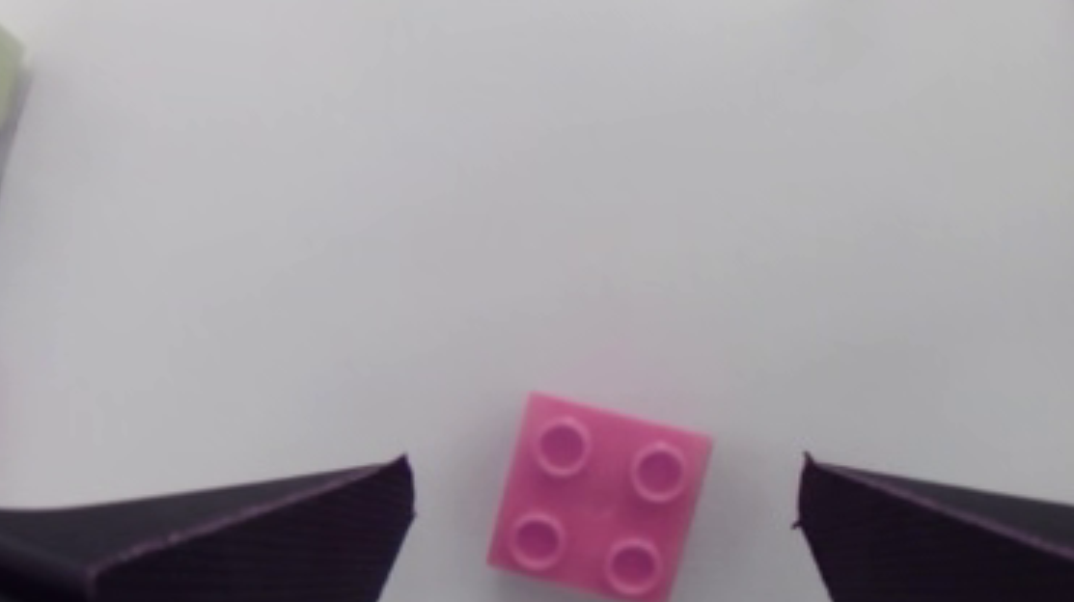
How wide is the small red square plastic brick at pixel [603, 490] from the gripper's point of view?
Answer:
I'd estimate 3.1 cm.
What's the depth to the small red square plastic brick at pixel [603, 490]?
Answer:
Somewhere near 10.5 cm.
